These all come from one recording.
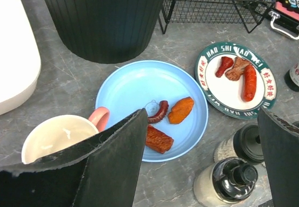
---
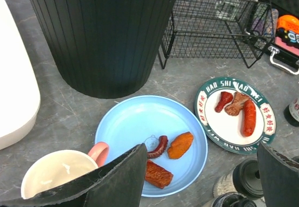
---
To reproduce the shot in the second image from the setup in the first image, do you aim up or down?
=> up
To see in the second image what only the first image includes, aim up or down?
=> down
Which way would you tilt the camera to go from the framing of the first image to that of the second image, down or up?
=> up
